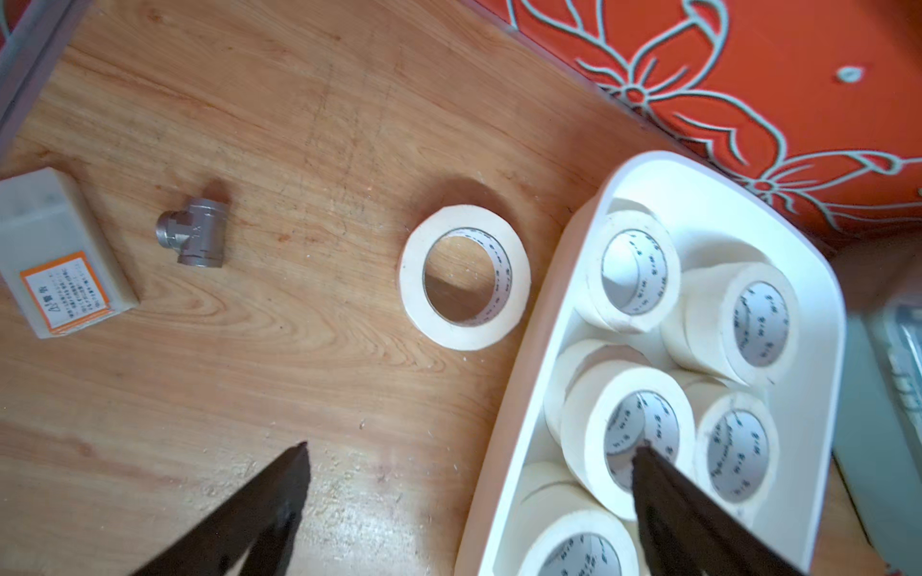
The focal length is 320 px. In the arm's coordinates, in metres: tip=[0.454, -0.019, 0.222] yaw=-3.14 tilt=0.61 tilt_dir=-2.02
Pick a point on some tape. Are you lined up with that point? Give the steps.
Tape: at (466, 221)
Spot straight below the gripper: (398, 356)
Gap right in the image: about 0.052 m
Gap up in the image: about 0.111 m
Image right, in the arm's axes = (cos(yaw), sin(yaw)) = (cos(-3.14), sin(-3.14)) = (-1.000, -0.002)
Image up, in the arm's axes = (-sin(yaw), cos(yaw)) = (0.002, -1.000)
Move = gap right * image right + gap up * image up = 0.052 * (-1.000, -0.002) + 0.111 * (0.002, -1.000) = (-0.052, -0.111) m
Goal = tip + move = (0.454, -0.019) + (-0.052, -0.111) = (0.402, -0.130) m
Distance to move = sqrt((-0.052)^2 + (-0.111)^2) = 0.123 m
Lined up (within 0.02 m)? 0.123 >= 0.02, so no
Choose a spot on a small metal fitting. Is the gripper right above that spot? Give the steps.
Small metal fitting: at (190, 231)
Spot straight below the gripper: (398, 356)
Gap right in the image: about -0.149 m
Gap up in the image: about 0.092 m
Image right, in the arm's axes = (cos(yaw), sin(yaw)) = (cos(-3.14), sin(-3.14)) = (-1.000, -0.002)
Image up, in the arm's axes = (-sin(yaw), cos(yaw)) = (0.002, -1.000)
Move = gap right * image right + gap up * image up = -0.149 * (-1.000, -0.002) + 0.092 * (0.002, -1.000) = (0.149, -0.092) m
Goal = tip + move = (0.454, -0.019) + (0.149, -0.092) = (0.603, -0.111) m
Distance to move = sqrt(0.149^2 + (-0.092)^2) = 0.175 m
Lined up (within 0.02 m)? 0.175 >= 0.02, so no
